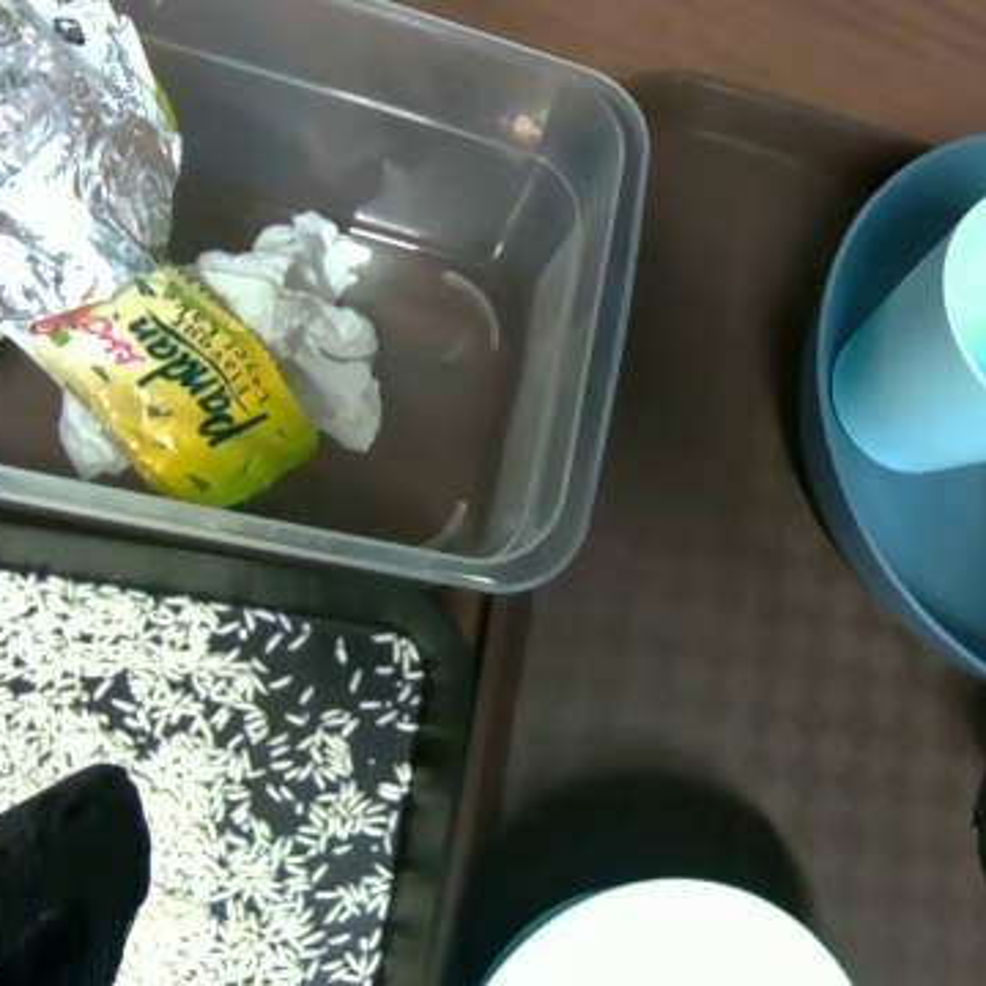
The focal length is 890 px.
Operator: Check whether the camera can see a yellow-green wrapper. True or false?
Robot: True
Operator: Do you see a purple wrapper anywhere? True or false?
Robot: False
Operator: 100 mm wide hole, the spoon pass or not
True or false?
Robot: I can't tell, because I don't see any spoon.
